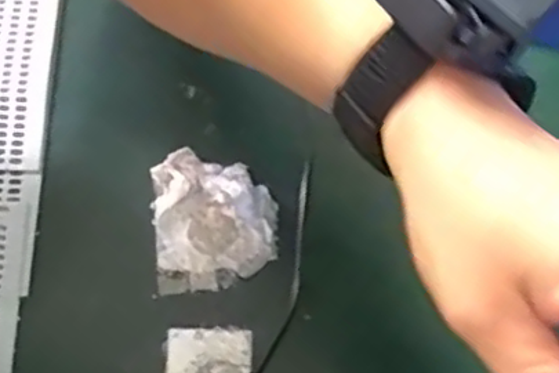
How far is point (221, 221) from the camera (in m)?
0.355
